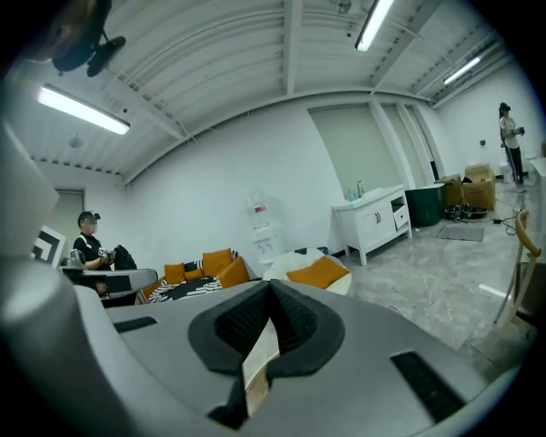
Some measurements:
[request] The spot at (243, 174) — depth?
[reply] Around 6.1 feet
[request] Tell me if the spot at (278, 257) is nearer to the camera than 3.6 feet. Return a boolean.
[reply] False
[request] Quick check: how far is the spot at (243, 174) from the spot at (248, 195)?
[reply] Around 1.5 feet
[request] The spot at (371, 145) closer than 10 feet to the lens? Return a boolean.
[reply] True
